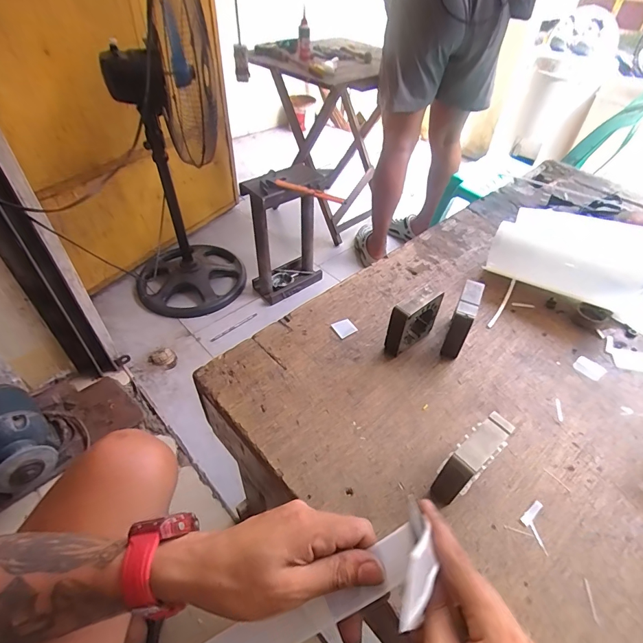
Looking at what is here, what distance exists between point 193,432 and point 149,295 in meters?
0.670

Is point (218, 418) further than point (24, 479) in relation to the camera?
No

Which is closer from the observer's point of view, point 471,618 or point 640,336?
point 471,618

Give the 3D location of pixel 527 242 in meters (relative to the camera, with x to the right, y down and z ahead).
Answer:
(0.309, -0.119, 0.581)

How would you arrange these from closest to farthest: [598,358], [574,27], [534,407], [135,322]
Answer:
[534,407], [598,358], [135,322], [574,27]

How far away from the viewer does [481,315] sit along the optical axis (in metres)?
0.555

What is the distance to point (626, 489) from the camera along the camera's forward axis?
1.297 feet

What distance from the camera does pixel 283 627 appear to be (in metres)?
0.270

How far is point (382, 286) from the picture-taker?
0.596 metres

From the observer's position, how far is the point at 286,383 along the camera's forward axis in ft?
1.536

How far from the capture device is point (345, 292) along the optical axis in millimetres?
583

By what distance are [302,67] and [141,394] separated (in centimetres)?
112.9

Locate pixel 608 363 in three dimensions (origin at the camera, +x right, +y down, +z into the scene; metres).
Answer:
(0.375, 0.054, 0.504)

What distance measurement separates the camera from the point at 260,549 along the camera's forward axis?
259 millimetres

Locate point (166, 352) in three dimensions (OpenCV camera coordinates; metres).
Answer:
(-0.528, 0.104, 1.318)

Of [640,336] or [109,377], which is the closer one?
[640,336]

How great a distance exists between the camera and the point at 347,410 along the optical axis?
17.53 inches

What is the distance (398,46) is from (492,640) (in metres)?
1.355

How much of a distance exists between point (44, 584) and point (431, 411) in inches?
14.87

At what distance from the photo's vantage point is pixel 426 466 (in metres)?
0.399

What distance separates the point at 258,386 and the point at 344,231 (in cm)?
142.9

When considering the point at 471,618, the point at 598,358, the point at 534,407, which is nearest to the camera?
the point at 471,618

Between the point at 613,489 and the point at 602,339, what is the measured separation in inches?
8.67
